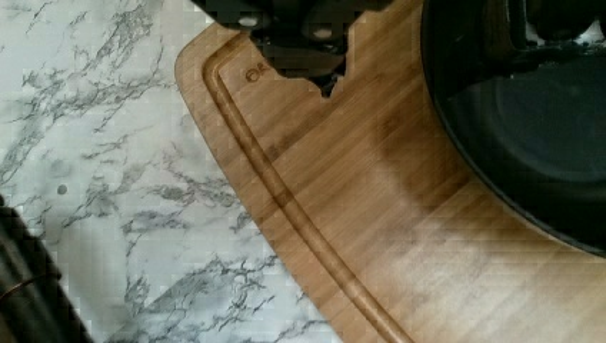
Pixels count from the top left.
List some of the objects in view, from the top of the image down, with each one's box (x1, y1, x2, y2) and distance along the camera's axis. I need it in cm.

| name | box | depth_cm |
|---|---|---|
| wooden cutting board | [176, 0, 606, 343] | 22.8 |
| black frying pan | [422, 0, 606, 257] | 22.2 |

